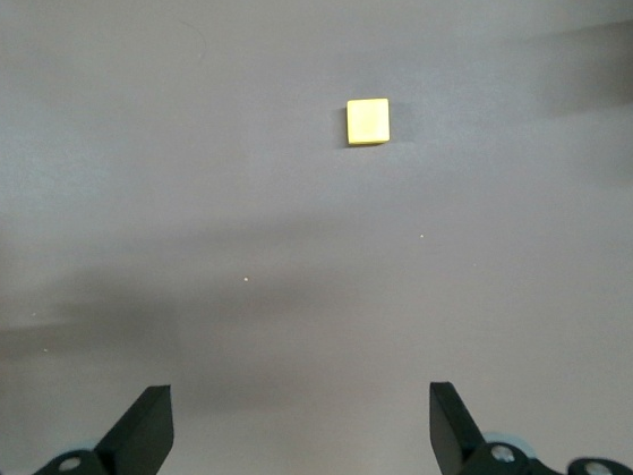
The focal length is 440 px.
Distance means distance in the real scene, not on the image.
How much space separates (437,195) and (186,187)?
1.081ft

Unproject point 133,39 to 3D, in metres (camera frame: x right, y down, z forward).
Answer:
(-0.234, -0.253, 0.559)

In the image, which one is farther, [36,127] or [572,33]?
[36,127]

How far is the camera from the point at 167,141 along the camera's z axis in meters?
0.576

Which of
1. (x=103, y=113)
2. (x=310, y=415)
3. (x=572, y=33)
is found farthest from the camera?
(x=310, y=415)

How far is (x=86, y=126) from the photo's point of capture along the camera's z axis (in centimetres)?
58.0

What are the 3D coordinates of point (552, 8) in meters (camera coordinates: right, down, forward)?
(0.287, -0.279, 0.517)

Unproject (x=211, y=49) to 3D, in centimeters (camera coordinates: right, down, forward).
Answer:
(-13.3, -23.8, 55.4)

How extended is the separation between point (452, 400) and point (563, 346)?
54.3cm

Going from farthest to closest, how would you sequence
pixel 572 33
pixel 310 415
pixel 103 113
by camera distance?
1. pixel 310 415
2. pixel 103 113
3. pixel 572 33

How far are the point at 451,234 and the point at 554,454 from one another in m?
0.349

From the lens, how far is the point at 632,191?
0.542 meters

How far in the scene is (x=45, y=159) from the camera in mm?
591

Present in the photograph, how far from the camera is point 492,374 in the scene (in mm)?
593

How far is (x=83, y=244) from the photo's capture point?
60.6 centimetres

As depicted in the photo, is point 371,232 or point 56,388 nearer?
point 371,232

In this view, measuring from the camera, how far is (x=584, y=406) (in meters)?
0.591

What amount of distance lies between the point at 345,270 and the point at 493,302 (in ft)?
0.660

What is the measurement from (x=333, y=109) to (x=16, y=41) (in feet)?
1.377

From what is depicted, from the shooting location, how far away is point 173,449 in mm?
644

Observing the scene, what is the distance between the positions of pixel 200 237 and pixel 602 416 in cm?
60.4

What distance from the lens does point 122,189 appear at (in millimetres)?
590

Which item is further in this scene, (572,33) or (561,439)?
(561,439)
